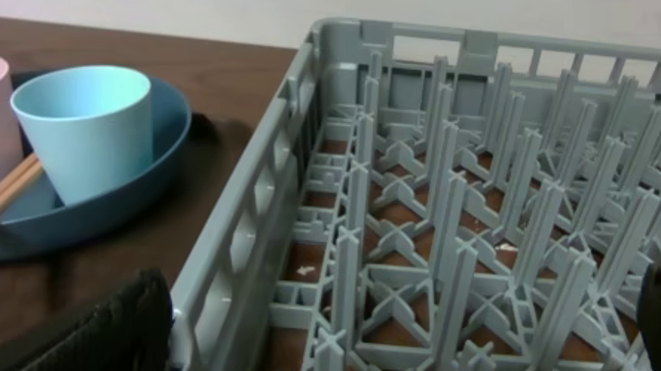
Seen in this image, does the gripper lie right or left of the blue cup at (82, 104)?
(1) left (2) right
2
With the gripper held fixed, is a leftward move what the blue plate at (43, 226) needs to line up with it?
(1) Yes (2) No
2
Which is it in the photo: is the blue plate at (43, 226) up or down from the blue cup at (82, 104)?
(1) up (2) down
2
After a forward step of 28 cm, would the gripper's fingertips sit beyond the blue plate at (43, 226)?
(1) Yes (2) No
1
